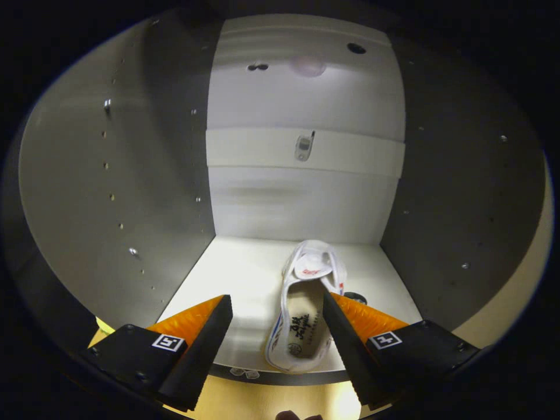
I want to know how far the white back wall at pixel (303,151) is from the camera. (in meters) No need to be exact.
Roughly 0.30 m from the viewpoint.

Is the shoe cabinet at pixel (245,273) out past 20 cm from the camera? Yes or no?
Yes

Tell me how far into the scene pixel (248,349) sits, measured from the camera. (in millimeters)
About 145 mm.

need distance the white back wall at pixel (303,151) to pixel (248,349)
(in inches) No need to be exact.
13 in or so.

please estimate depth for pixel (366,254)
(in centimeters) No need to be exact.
Roughly 33 cm from the viewpoint.

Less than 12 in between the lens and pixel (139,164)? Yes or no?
Yes

